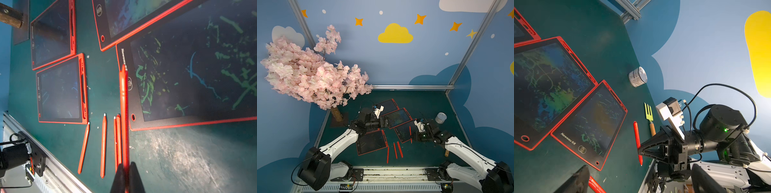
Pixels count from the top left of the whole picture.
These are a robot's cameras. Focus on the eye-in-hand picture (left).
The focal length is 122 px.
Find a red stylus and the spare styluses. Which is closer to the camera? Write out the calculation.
Red stylus: pixel (124, 113), depth ≈ 8.3 cm
Spare styluses: pixel (103, 147), depth ≈ 23.7 cm
Comparison: 8.3 < 23.7
Closer: red stylus
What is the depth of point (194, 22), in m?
0.153
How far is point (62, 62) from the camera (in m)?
0.310
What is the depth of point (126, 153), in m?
0.089
